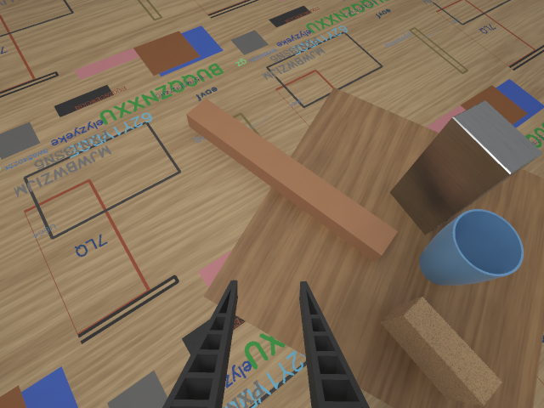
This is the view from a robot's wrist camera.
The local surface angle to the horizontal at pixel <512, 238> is 88°.
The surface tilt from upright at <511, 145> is 90°.
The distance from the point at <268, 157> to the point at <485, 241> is 23.3 centimetres.
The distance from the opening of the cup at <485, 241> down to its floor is 7.6 centimetres.
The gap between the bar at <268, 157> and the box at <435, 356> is 4.8 centimetres.
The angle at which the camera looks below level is 64°.
